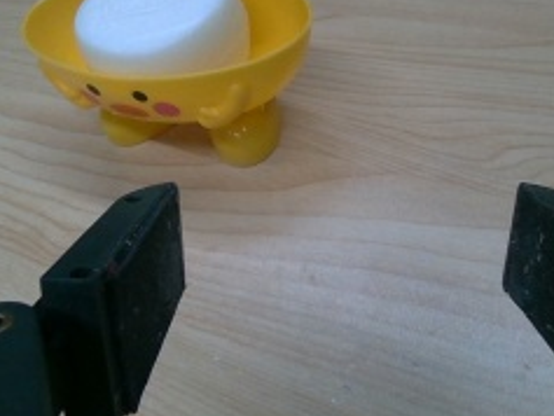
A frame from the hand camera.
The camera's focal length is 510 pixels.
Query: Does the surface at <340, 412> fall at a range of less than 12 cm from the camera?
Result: no
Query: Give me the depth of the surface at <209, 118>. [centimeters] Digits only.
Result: 18.9
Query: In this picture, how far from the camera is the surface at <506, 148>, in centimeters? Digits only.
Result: 19.9
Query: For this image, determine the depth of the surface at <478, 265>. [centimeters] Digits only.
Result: 17.3
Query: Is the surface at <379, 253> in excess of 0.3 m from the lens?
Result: no
